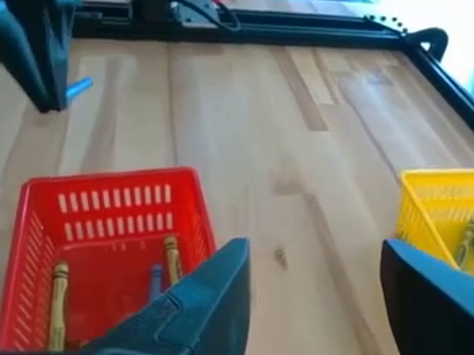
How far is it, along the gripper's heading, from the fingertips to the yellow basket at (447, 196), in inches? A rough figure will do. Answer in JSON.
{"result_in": 10}
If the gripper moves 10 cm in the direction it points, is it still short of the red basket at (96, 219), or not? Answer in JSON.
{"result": true}
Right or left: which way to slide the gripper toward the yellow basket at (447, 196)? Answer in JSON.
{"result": "right"}
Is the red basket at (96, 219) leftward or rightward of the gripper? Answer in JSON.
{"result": "left"}
